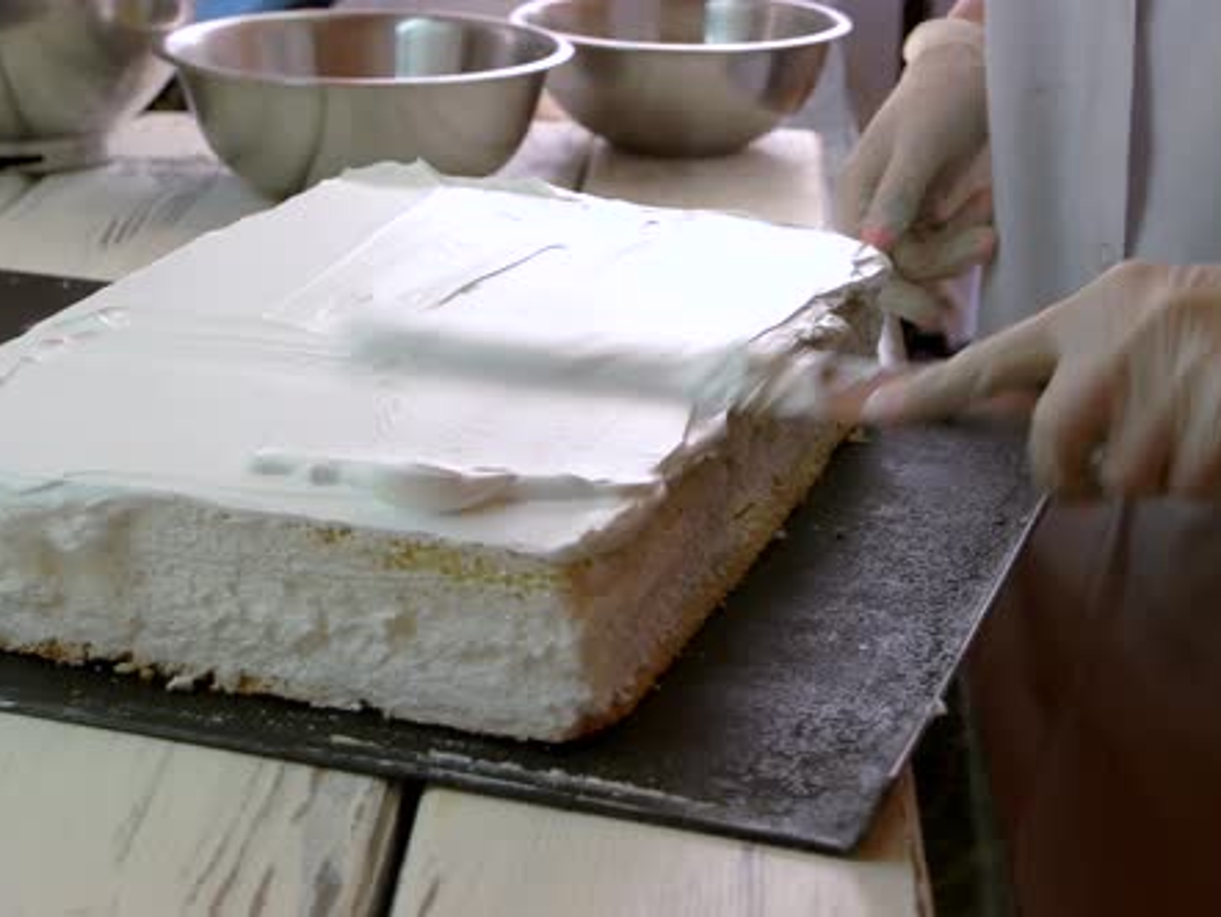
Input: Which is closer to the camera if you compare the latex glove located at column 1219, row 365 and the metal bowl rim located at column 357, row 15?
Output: The latex glove.
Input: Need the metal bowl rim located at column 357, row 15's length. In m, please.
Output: 0.23 metres.
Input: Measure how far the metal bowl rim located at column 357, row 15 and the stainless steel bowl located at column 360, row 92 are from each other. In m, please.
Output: 0.16 metres.
